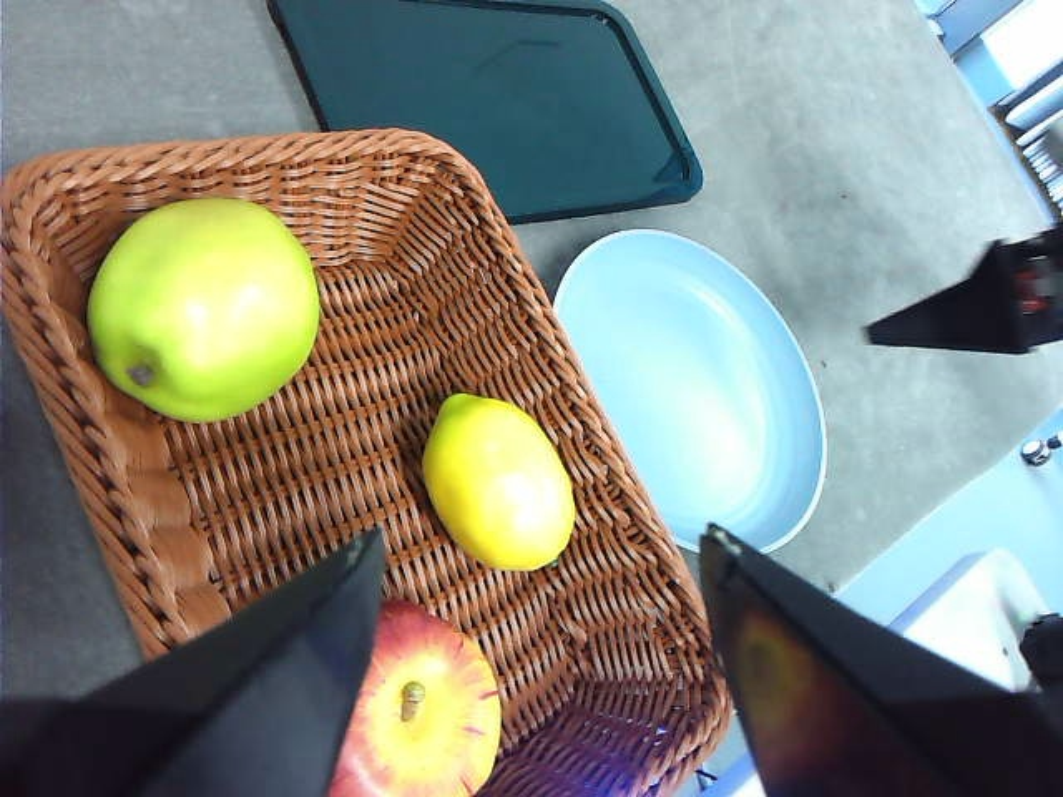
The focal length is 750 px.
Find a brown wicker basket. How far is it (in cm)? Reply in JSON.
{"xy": [414, 316], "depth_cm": 37.2}
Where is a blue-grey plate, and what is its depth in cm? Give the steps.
Pixel: (698, 382)
Edges: (624, 232), (789, 541)
Apparent span = sqrt((789 - 624)^2 + (541 - 232)^2) = 350 px
Actual span: about 20.3 cm
Depth = focal length * actual span / apparent span = 750 * 20.3 / 350 = 43.5 cm
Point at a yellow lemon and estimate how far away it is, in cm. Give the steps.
Pixel: (499, 480)
Edges: (454, 396), (539, 567)
Apparent span = sqrt((539 - 454)^2 + (567 - 396)^2) = 191 px
Actual span: about 7.8 cm
Depth = focal length * actual span / apparent span = 750 * 7.8 / 191 = 30.6 cm
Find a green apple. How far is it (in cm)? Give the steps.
Pixel: (205, 309)
Edges: (121, 391), (286, 226)
Apparent span = sqrt((286 - 121)^2 + (391 - 226)^2) = 233 px
Actual span: about 8.1 cm
Depth = focal length * actual span / apparent span = 750 * 8.1 / 233 = 26.1 cm
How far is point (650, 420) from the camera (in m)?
0.43
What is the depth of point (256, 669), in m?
0.08
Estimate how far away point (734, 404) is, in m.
0.48
